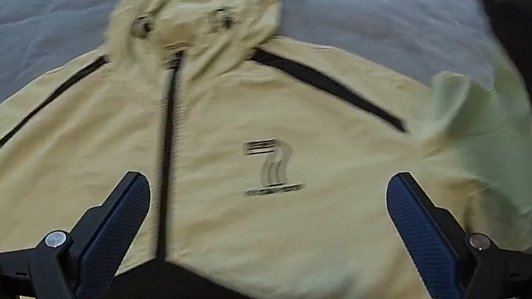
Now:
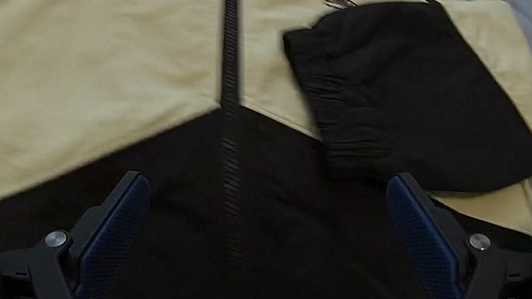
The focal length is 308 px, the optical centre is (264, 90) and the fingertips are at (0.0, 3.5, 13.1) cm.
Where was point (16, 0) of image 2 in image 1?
[14, 172]
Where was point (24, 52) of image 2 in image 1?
[25, 212]
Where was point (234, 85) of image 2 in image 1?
[163, 244]
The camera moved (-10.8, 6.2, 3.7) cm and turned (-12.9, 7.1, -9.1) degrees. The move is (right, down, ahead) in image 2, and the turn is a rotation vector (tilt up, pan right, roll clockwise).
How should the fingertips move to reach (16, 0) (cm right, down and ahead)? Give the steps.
In image 1: (14, 172)
Lens distortion: too large to triangulate
Estimated depth ≈ 17.8 cm
Right of the camera ≈ -19.8 cm
Down from the camera ≈ -7.2 cm
From the fingertips = (right, down, depth) − fingertips = (-19.8, -7.2, 17.8) − (0.0, 3.5, 13.1) = (-19.8, -10.7, 4.7) cm
Between the fingers? no
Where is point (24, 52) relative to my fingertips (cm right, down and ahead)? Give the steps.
In image 1: (25, 212)
Lens distortion: too large to triangulate
Estimated depth ≈ 16.4 cm
Right of the camera ≈ -16.6 cm
Down from the camera ≈ -2.7 cm
From the fingertips = (right, down, depth) − fingertips = (-16.6, -2.7, 16.4) − (0.0, 3.5, 13.1) = (-16.6, -6.2, 3.3) cm
Between the fingers? no
